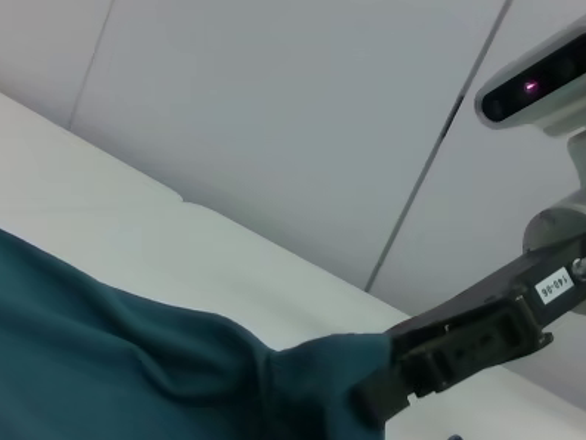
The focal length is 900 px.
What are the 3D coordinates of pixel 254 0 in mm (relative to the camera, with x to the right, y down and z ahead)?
(-39, -219, 907)

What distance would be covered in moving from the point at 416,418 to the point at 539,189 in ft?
1.007

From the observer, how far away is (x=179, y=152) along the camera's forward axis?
3.131 ft

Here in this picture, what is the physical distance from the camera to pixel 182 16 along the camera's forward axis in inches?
36.91

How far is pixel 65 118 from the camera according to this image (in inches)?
39.37

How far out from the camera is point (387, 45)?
865 millimetres

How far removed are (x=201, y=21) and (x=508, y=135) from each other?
1.079ft

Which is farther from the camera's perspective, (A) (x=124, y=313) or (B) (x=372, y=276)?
(B) (x=372, y=276)

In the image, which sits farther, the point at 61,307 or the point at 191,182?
the point at 191,182

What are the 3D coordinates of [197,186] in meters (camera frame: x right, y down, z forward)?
(-0.102, -0.035, 0.950)

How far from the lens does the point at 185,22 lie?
3.076 feet

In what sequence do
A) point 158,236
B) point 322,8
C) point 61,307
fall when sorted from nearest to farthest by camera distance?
point 61,307
point 158,236
point 322,8

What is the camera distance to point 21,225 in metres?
0.634

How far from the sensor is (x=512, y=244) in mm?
843

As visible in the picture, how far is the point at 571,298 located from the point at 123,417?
0.740 ft

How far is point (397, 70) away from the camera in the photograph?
86.4 centimetres

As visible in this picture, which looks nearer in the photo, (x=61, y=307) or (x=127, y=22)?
(x=61, y=307)

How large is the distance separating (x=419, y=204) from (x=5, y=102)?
0.463 meters

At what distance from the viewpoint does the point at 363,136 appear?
2.894ft

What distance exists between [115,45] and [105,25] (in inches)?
0.95

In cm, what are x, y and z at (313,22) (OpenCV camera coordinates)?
(2.0, -19.2, 88.8)

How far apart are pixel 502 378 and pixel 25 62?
61.9 cm

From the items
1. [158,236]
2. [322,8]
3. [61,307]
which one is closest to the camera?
[61,307]
